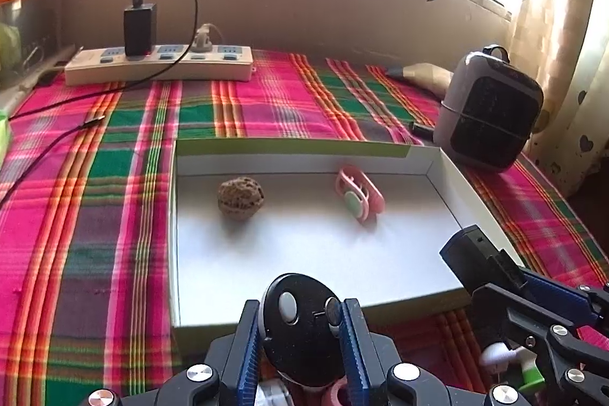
Input: Which way would a fan aimed from the pink clip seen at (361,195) at the power strip push the air, right or left as seen by the camera?
Output: left
Input: Which would survive longer if the image were gradually cropped from the right: the pink clip or the walnut?
Output: the walnut
Input: If this photo were turned upside down, which would then appear lower in it: the walnut or the power strip?
Output: the power strip
Input: When a scanner sweeps this picture from top to bottom, does it reach the pink clip earlier than the white button seen at (287,302)?
Output: yes
